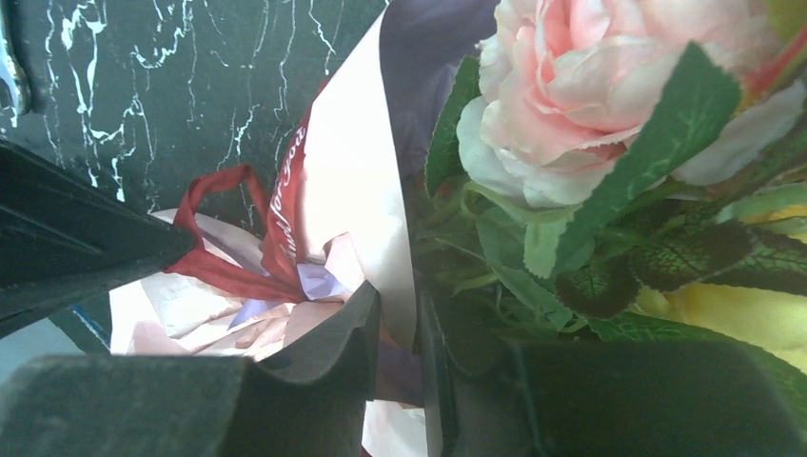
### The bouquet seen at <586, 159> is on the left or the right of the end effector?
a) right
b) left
a

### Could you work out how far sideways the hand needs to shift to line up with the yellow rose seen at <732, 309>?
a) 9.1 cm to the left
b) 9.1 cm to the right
b

